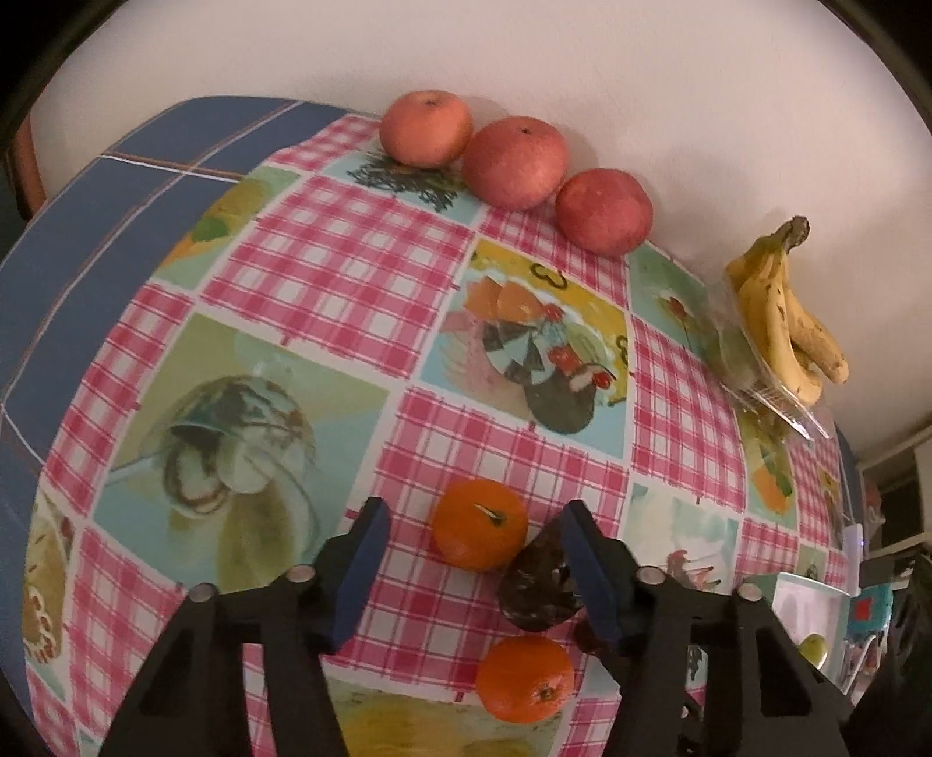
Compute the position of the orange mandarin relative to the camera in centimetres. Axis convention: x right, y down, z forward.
[0.3, 3.9, 12.0]
